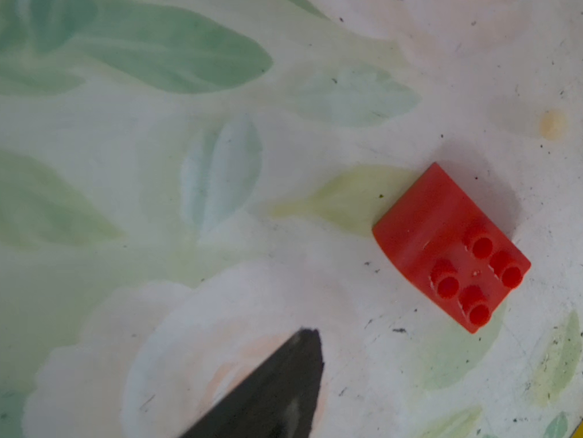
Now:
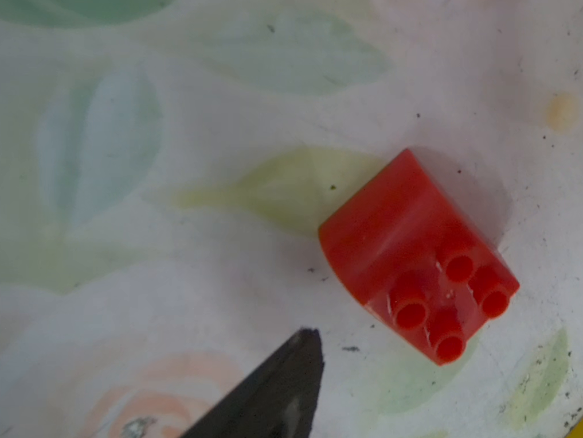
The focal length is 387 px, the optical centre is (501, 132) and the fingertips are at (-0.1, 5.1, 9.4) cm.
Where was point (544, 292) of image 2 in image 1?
[554, 278]
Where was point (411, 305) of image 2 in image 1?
[448, 278]
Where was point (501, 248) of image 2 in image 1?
[514, 240]
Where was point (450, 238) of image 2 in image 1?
[473, 227]
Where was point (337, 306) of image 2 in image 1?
[388, 294]
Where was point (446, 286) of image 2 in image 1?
[473, 266]
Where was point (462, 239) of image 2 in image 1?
[482, 227]
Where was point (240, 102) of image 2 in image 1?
[315, 135]
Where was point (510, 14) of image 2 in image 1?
[506, 53]
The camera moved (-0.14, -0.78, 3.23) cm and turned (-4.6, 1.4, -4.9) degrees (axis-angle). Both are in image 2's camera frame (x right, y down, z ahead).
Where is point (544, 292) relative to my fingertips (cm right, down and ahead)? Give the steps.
Match in image 1: (554, 278)
Lens distortion: small
Corrected for the turn = (554, 278) rotated by (4.6, -1.4, 4.9) degrees = (532, 247)
Parallax in y = 247 - 292 = -45 px
Pixels from centre = 247 - 132 = 115 px
Depth = (focal length × move down - pixels from centre × move ahead) / parallax = (387 × (-0.78) - 115 × 3.23) / (-45) = (-301.86 - 371.45) / (-45) = -673.31 / (-45) = 15.0 cm
Right of the camera ≈ 1.7 cm
Down from the camera ≈ 5.8 cm
Offset = (right, down, depth) - fingertips = (1.7, 5.8, 15.0) - (-0.1, 5.1, 9.4) = (1.8, 0.7, 5.6) cm
Between the fingers? no
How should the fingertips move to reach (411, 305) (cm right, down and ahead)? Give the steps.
Match in image 1: (448, 278)
Lens distortion: small
Corrected for the turn = (448, 278) rotated by (4.6, -1.4, 4.9) degrees = (429, 239)
Parallax in y = 239 - 305 = -66 px
Pixels from centre = 239 - 132 = 107 px
Depth = (focal length × move down - pixels from centre × move ahead) / parallax = (387 × (-0.78) - 107 × 3.23) / (-66) = (-301.86 - 345.61) / (-66) = -647.47 / (-66) = 9.8 cm
Right of the camera ≈ -2.3 cm
Down from the camera ≈ 4.1 cm
Offset = (right, down, depth) - fingertips = (-2.3, 4.1, 9.8) - (-0.1, 5.1, 9.4) = (-2.2, -1.0, 0.4) cm
Between the fingers? maybe
